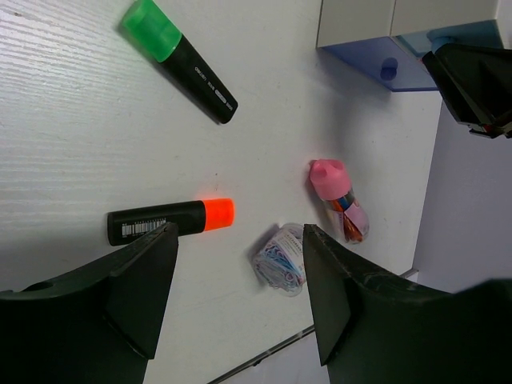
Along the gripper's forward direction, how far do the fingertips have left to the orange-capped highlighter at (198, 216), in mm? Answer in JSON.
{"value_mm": 65}

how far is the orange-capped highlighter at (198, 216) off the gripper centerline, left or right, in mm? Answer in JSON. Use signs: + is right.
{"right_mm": -37}

